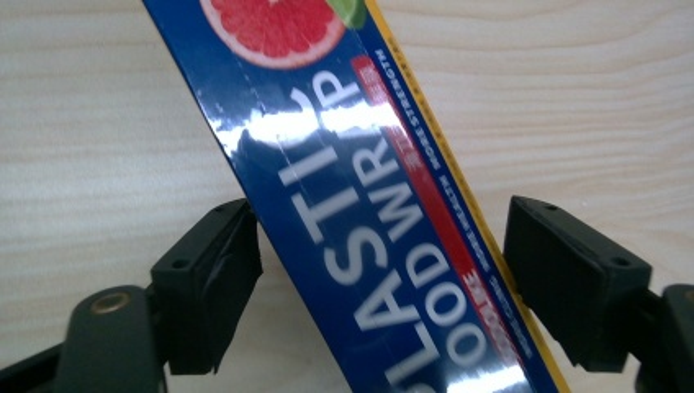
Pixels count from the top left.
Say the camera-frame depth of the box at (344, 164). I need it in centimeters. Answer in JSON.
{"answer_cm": 7}
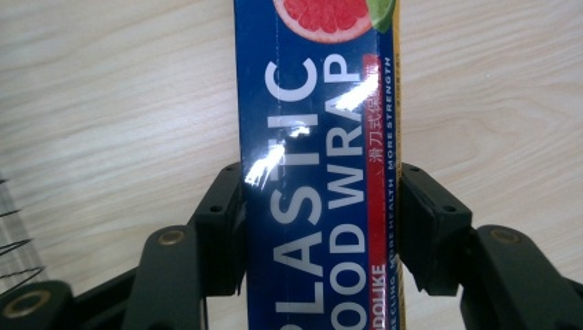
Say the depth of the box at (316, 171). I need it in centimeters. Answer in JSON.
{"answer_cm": 8}
